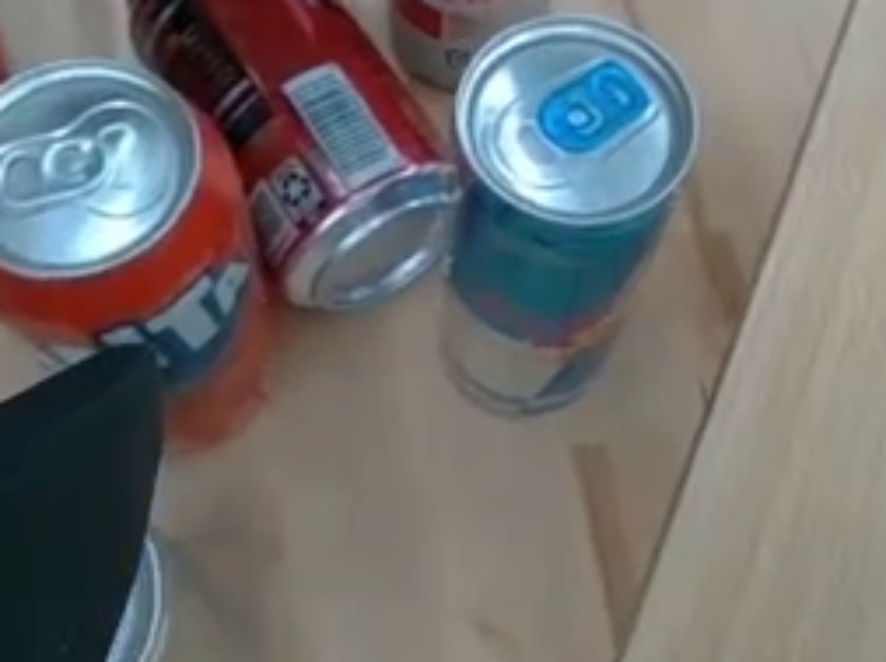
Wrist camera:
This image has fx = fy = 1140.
> If this photo were flipped horizontally, left to right, would the fallen red can at (x=292, y=117) be on the left or right side of the blue-topped can at (x=565, y=204)?
[A] left
[B] right
[B]
> Turning the image 90 degrees counterclockwise, in which half would the fallen red can at (x=292, y=117) land, top or bottom?
[A] top
[B] bottom
[B]
